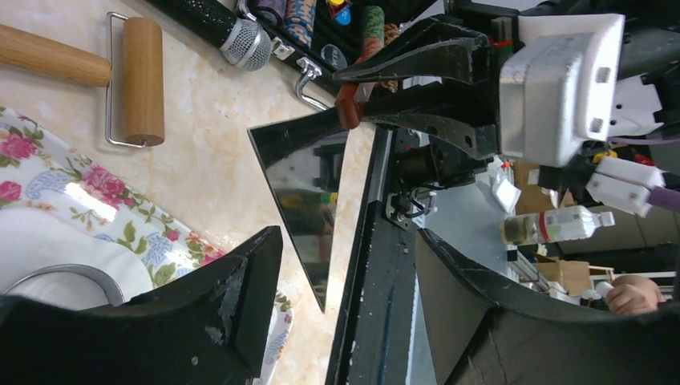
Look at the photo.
Between the point at column 621, row 124 and the point at column 467, row 216, how much farther out is the latter? In centimetres, please.
33.8
What is the distance between the point at column 497, row 47 and the point at column 160, row 111, measured point to point? In centimetres, please.
25.8
Along the viewing direction, how far away is the point at column 242, row 226? In centimetres, please.
35.3
Quick one: depth of the point at column 160, row 111? In centimetres, please.
28.7
